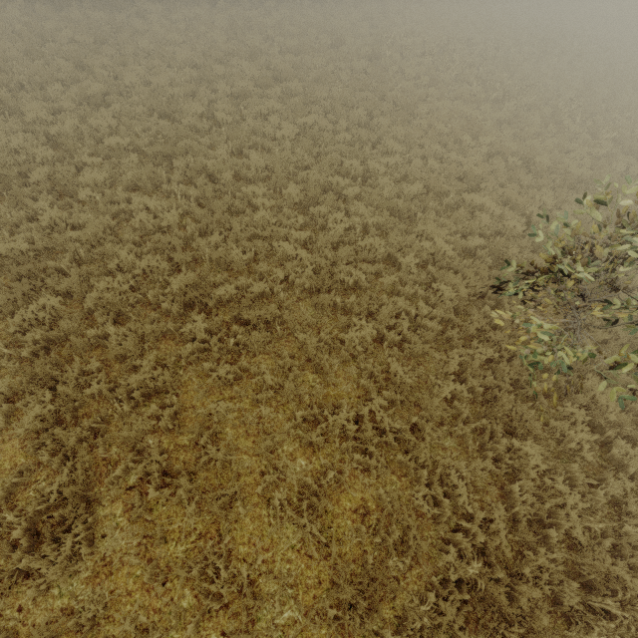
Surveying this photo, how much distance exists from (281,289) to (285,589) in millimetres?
5242

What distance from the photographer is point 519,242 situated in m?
8.88

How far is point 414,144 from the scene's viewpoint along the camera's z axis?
1178cm

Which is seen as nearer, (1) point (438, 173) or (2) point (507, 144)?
(1) point (438, 173)

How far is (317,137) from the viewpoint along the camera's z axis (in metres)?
10.9

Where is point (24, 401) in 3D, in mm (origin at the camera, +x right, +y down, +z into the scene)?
(-4769, 1331, 5164)

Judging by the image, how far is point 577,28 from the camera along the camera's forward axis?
29.6 metres

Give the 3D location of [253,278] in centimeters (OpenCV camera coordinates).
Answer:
(-147, -91, 717)

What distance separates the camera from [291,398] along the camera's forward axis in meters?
5.42

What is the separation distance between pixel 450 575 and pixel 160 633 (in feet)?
12.8

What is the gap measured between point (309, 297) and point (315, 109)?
9.15 meters

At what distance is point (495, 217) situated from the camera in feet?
31.2

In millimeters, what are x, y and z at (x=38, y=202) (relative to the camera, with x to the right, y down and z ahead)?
(-6615, -2738, 7520)

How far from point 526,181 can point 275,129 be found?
892 centimetres

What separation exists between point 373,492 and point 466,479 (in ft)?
5.08

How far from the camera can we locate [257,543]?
176 inches

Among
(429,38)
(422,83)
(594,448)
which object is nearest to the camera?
(594,448)

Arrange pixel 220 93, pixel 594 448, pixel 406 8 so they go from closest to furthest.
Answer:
1. pixel 594 448
2. pixel 220 93
3. pixel 406 8

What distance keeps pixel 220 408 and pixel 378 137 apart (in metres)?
11.3

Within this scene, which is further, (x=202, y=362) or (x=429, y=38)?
(x=429, y=38)

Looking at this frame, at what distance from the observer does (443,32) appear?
21969 millimetres

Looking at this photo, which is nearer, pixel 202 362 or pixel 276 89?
pixel 202 362

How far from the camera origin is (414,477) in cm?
537
